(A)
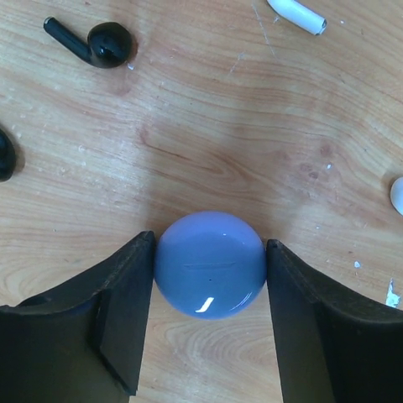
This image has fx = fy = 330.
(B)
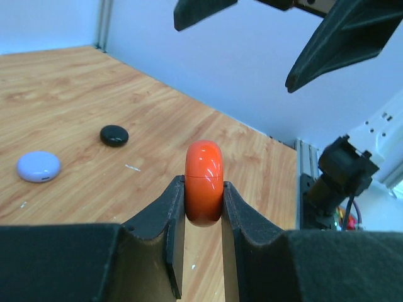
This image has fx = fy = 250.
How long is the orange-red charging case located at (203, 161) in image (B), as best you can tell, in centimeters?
The longest side of the orange-red charging case located at (203, 161) in image (B) is approximately 4.5 centimeters.
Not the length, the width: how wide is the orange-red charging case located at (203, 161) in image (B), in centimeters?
In reality, the orange-red charging case located at (203, 161) in image (B) is 1.9 centimeters wide.
